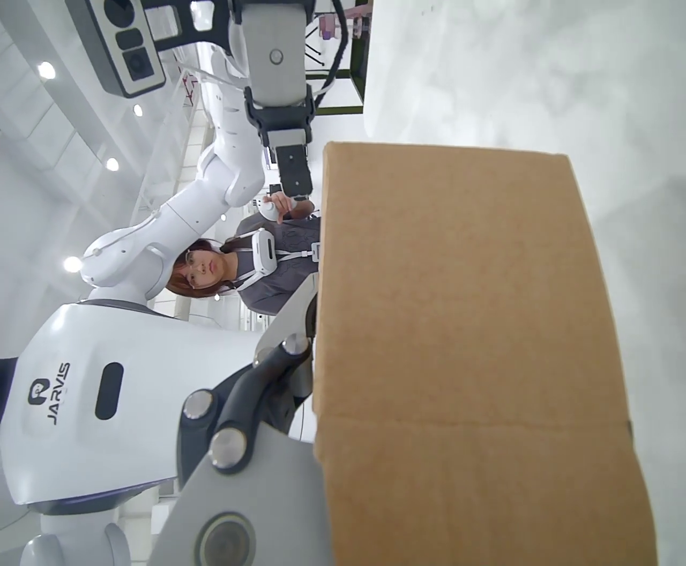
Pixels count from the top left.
**Compare the spot at [362, 77] with the brown carton at pixel [460, 332]: which one is closer to the camera?
Options: the brown carton at pixel [460, 332] | the spot at [362, 77]**
the brown carton at pixel [460, 332]

**What's the extra depth of the spot at [60, 299] beyond the white table at pixel [508, 69]?
Options: 1960 millimeters | 3504 millimeters | 6262 millimeters**
3504 millimeters

**How far is the brown carton at pixel [460, 332] to the white table at pixel [508, 69]?
Options: 400 millimeters | 224 millimeters**
224 millimeters

**closest to cam between the spot at [425, 129] and the spot at [118, 191]?
Options: the spot at [425, 129] | the spot at [118, 191]**
the spot at [425, 129]

**Need depth of the spot at [79, 91] from the camera.
Options: 2368 millimeters | 3574 millimeters**
3574 millimeters

